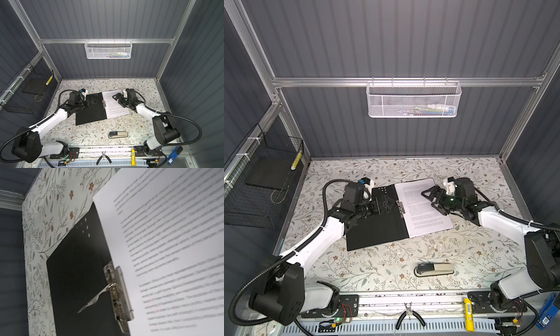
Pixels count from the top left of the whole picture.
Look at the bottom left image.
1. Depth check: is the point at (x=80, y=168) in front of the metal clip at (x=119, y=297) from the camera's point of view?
No
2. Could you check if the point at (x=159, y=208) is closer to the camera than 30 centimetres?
Yes
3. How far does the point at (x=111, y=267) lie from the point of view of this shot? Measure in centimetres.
Approximately 27.8 centimetres
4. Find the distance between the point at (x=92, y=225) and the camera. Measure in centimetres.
Approximately 32.2 centimetres
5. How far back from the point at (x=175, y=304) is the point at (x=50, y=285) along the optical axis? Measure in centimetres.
Approximately 26.2 centimetres
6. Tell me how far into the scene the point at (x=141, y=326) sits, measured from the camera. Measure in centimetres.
Approximately 23.1 centimetres
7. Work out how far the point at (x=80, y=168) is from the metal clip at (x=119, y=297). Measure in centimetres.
Approximately 24.8 centimetres
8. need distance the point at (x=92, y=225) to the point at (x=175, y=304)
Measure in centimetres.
Approximately 18.6 centimetres
